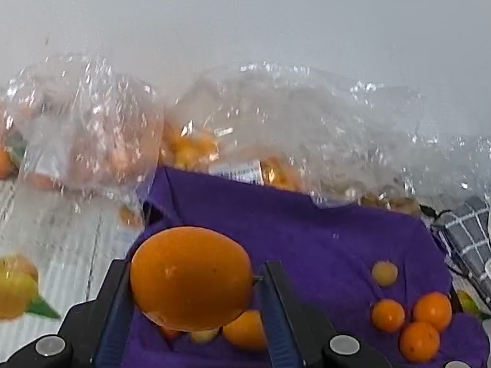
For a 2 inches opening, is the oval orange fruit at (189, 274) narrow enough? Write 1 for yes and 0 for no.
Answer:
1
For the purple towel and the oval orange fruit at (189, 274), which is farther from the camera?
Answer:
Between the oval orange fruit at (189, 274) and the purple towel, the one that lies farther from the camera is the purple towel.
